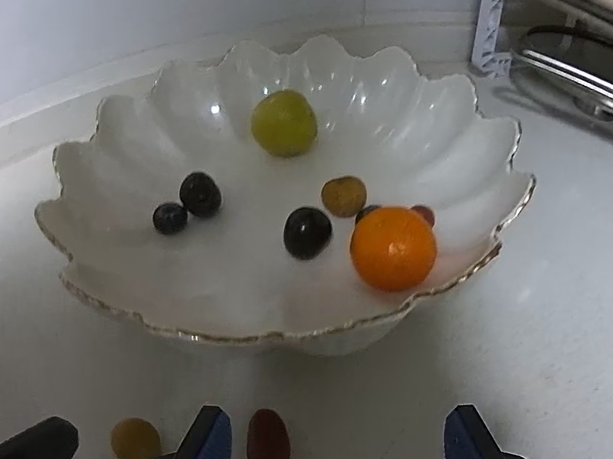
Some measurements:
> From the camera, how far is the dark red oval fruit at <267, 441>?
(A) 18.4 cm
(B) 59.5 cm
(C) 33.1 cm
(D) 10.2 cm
A
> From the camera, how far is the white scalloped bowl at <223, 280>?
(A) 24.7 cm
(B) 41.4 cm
A
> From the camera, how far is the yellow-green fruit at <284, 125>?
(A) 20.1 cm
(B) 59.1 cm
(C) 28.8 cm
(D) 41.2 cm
C
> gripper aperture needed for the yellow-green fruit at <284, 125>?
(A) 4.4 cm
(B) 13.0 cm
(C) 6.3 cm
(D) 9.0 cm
A
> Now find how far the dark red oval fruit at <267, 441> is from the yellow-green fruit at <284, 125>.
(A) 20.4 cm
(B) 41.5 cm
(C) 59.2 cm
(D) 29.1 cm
A
